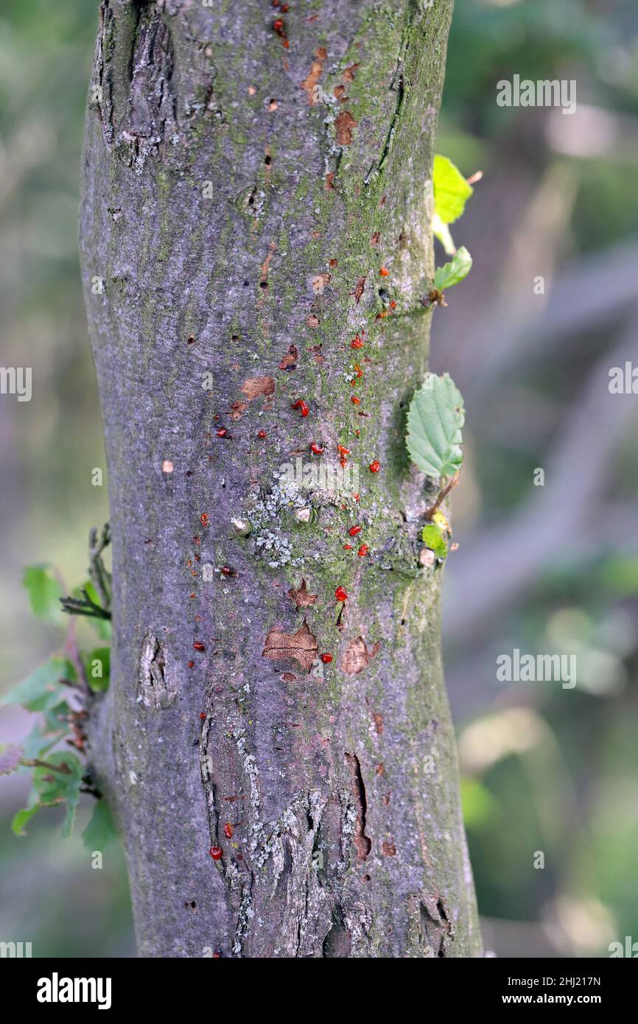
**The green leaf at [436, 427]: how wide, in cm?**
Approx. 1.6 cm

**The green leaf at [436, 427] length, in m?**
Approx. 0.030 m

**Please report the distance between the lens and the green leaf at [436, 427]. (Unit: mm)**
Approx. 352 mm

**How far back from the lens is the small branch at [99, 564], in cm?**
Approx. 42.0 cm

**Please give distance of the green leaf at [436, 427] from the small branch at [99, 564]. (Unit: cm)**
Approx. 13.4 cm

